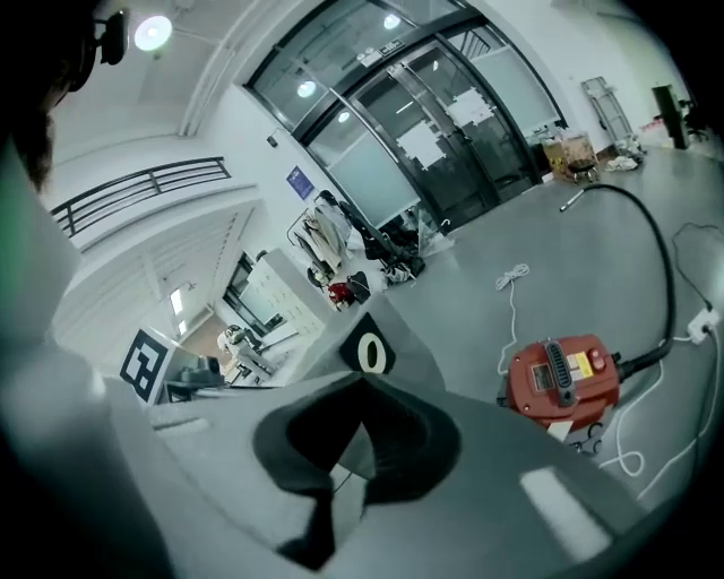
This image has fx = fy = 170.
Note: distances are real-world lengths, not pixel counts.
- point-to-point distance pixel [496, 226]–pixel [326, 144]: 2.67 m
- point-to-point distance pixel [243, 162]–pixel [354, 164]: 2.00 m
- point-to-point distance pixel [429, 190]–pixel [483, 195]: 0.79 m
